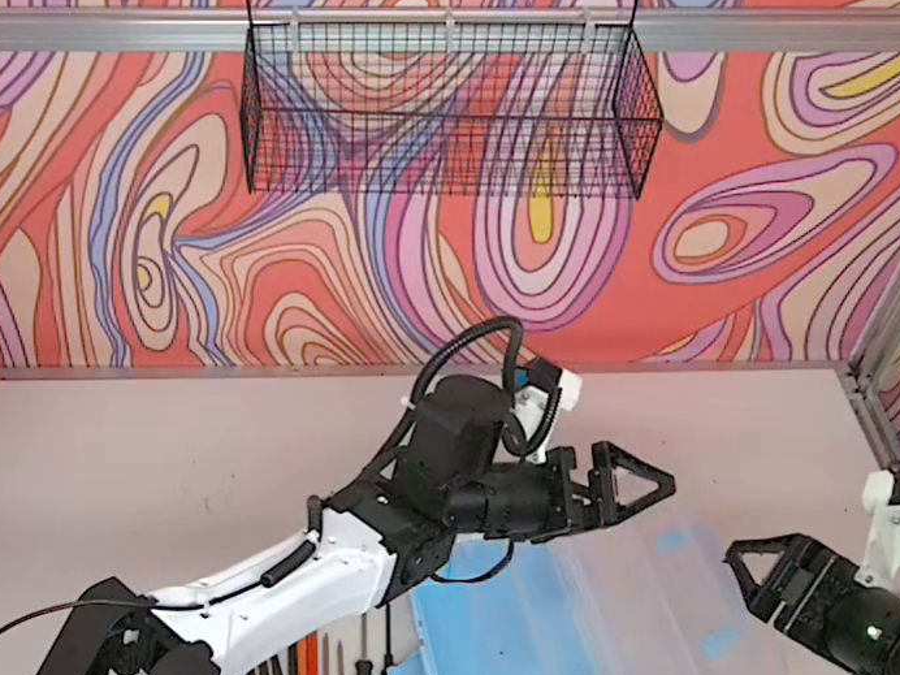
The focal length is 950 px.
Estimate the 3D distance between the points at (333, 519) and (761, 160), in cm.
70.8
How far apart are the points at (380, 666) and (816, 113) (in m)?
0.748
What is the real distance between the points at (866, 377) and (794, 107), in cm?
42.6
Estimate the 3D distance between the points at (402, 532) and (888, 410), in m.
0.894
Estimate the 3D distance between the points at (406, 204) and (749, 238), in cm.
41.5
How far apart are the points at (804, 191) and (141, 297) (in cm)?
80.1
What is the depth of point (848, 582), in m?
0.648
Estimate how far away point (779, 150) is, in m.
1.061
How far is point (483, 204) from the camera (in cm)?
110.5
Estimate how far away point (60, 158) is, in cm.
104.8
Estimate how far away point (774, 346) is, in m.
1.277
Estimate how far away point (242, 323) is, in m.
1.224
